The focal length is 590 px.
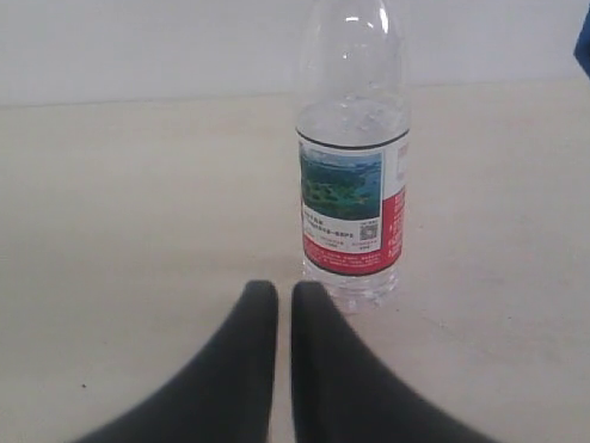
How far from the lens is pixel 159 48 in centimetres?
66.7

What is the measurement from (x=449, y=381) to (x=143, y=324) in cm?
20.1

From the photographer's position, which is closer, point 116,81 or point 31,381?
point 31,381

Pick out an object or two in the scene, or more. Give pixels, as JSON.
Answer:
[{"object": "water bottle", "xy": [350, 130]}]

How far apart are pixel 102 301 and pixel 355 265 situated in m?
0.186

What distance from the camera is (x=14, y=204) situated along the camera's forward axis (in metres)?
0.541

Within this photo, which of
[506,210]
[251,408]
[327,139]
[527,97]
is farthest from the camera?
[527,97]

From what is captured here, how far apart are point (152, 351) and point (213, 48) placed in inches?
15.77

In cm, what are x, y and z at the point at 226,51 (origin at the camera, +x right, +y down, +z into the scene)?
(-7.9, -19.6, 67.0)

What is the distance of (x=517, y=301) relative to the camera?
395mm

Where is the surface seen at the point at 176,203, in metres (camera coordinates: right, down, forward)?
(-0.106, -0.016, 0.523)

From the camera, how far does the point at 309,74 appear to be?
31.4cm

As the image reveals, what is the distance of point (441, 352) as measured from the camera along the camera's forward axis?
14.32 inches

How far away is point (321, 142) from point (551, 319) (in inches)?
7.44

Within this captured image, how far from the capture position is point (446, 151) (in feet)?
1.867

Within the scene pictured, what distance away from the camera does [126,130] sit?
2.141ft

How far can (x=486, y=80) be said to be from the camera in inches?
27.17

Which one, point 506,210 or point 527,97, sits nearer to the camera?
point 506,210
